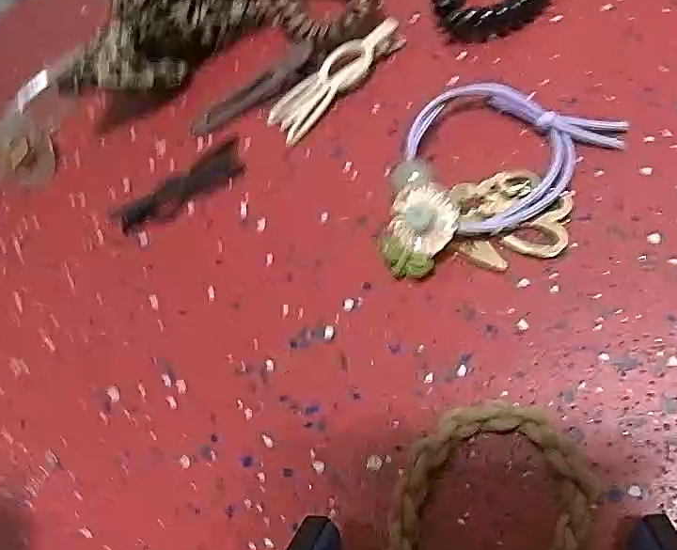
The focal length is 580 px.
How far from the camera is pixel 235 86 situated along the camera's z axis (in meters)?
0.227

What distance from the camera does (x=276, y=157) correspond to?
197 mm

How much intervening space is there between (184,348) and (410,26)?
137mm

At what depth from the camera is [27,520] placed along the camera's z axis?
182 millimetres

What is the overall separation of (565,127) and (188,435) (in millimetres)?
140

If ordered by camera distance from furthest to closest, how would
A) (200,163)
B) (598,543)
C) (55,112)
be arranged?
(55,112)
(200,163)
(598,543)

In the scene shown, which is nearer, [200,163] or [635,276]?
[635,276]

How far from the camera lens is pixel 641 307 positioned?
0.414 ft

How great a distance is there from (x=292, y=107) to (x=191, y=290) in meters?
0.072

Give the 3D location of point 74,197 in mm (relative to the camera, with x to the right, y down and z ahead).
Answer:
(-122, -39, 245)

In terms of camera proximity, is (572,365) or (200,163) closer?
(572,365)

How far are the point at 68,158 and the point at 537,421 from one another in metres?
0.248

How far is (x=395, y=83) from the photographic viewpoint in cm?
19.1

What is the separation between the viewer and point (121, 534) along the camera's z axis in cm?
16.0

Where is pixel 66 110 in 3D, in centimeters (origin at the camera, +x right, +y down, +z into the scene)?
(-15.1, -9.3, 28.3)

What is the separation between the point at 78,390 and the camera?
0.193 m

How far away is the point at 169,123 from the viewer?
0.235 m

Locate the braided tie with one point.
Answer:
[488, 541]
